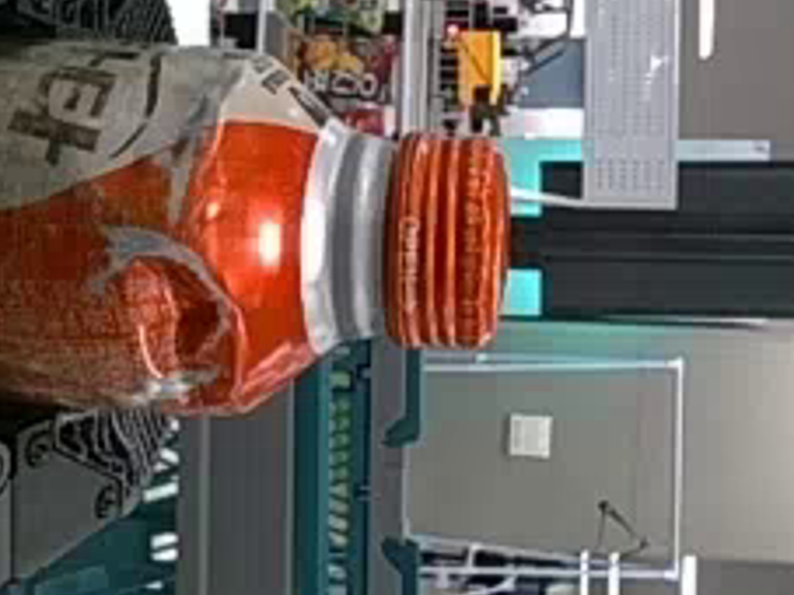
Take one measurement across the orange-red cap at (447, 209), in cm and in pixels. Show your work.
Actual size ≈ 3.7 cm
Edges: (447, 134), (447, 348)
Size in the image = 348 − 134 = 214 px
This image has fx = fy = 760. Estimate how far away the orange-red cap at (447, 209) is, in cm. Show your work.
Distance from the camera = focal length × actual size / size in the image = 760 × 3.7 / 214 = 13.1 cm
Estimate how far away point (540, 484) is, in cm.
231.3
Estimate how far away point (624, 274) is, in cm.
160.3
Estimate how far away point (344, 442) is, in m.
0.597
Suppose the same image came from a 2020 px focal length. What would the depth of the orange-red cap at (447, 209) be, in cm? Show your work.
Distance from the camera = focal length × actual size / size in the image = 2020 × 3.7 / 214 = 34.9 cm
